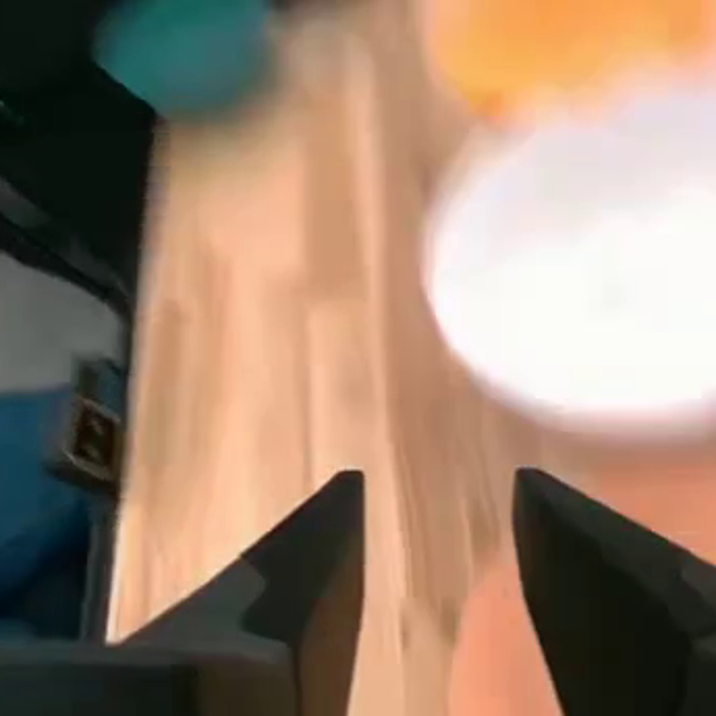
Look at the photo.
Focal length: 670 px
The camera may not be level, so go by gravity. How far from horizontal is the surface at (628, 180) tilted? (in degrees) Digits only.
59
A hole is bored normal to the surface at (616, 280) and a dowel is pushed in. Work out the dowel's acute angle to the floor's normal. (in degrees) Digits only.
9
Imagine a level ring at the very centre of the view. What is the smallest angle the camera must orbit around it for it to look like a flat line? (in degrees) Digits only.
53
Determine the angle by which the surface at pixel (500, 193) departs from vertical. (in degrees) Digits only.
30
